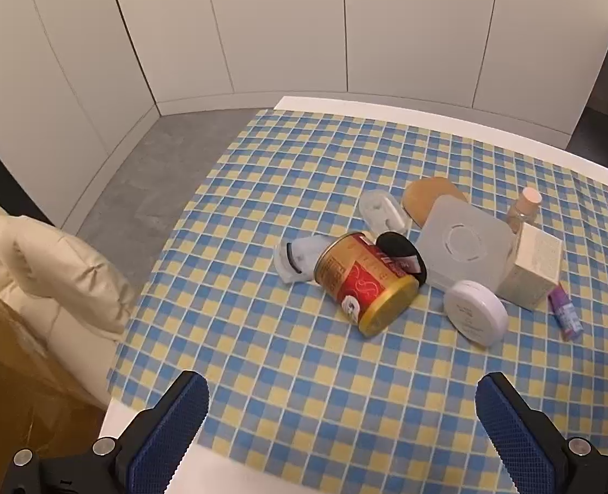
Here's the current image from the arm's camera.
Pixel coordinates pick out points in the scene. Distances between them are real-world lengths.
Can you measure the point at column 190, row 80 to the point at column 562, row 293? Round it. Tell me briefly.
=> Looks like 1.45 m.
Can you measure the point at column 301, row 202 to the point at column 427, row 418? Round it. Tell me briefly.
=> Looks like 0.24 m.
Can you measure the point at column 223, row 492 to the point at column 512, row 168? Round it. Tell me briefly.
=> Looks like 0.46 m.
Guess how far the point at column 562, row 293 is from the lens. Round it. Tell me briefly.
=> I'd estimate 0.23 m.
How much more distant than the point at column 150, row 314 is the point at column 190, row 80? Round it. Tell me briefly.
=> Roughly 0.95 m.
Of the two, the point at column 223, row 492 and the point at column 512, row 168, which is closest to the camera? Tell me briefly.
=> The point at column 223, row 492.
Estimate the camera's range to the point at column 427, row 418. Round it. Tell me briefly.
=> 0.21 m.
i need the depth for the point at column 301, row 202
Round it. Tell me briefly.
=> About 0.35 m from the camera.
